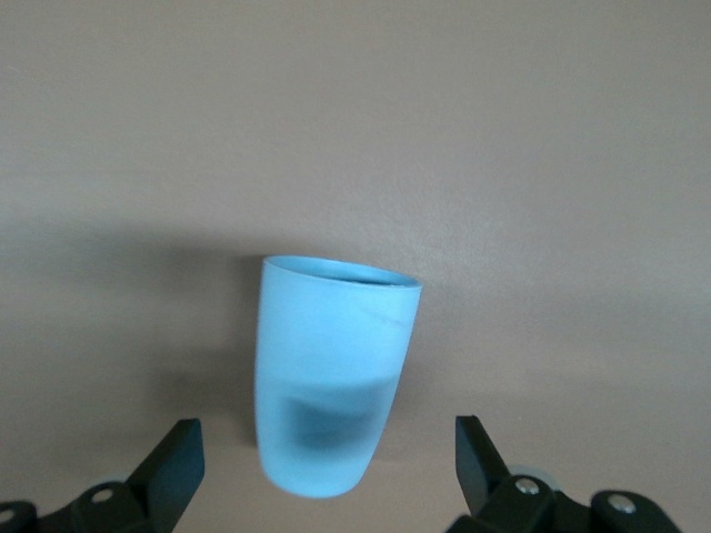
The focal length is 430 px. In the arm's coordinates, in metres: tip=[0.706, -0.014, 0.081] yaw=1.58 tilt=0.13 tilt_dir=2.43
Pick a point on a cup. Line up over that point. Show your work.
Cup: at (333, 355)
Where the gripper would land: (328, 411)
Error right in the image: about 0.002 m
Error up in the image: about 0.024 m
Image right, in the arm's axes = (cos(yaw), sin(yaw)) = (cos(1.58), sin(1.58)) = (-0.009, 1.000)
Image up, in the arm's axes = (-sin(yaw), cos(yaw)) = (-1.000, -0.009)
Move = error right * image right + error up * image up = 0.002 * (-0.009, 1.000) + 0.024 * (-1.000, -0.009) = (-0.024, 0.002) m
Goal = tip + move = (0.706, -0.014) + (-0.024, 0.002) = (0.682, -0.012) m
Length of the move = sqrt((-0.024)^2 + 0.002^2) = 0.024 m
Already lined up (within 0.02 m)? 0.024 >= 0.02, so no
